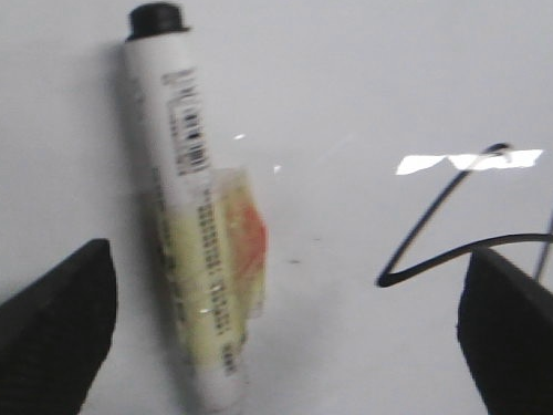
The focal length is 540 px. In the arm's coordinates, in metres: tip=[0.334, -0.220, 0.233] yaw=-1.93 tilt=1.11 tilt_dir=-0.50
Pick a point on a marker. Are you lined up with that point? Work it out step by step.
Marker: pixel (198, 255)
Spot straight below the gripper: (238, 354)
Gap right in the image ≈ -0.017 m
Gap up in the image ≈ 0.015 m
Image right, in the arm's axes = (cos(yaw), sin(yaw)) = (cos(-1.93), sin(-1.93)) = (-0.352, -0.936)
Image up, in the arm's axes = (-sin(yaw), cos(yaw)) = (0.936, -0.352)
Move = gap right × image right + gap up × image up = -0.017 × (-0.352, -0.936) + 0.015 × (0.936, -0.352) = (0.020, 0.011) m
New position = tip + move = (0.334, -0.220) + (0.020, 0.011) = (0.354, -0.209) m
Distance to move = √(0.020² + 0.011²) = 0.023 m
Lined up (within 0.02 m)? 0.023 ≥ 0.02, so no
